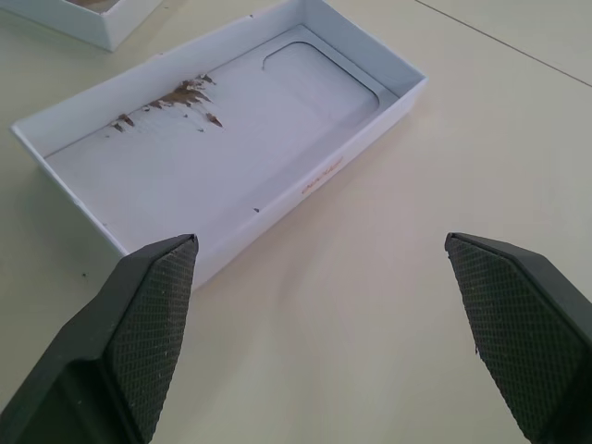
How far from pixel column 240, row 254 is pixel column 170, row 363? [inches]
The straight-line distance between pixel column 170, row 363 and pixel column 240, row 254 is 4.0 inches.
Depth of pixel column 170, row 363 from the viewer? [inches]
The depth of pixel column 170, row 363 is 3.1 inches.
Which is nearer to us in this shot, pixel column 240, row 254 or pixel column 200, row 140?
Out of pixel column 240, row 254 and pixel column 200, row 140, closest to the camera is pixel column 240, row 254.
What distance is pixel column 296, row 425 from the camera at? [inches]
Pixel column 296, row 425 is at a depth of 5.7 inches.
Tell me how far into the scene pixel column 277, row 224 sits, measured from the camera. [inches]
Seen from the camera, pixel column 277, row 224 lies at a depth of 7.5 inches.
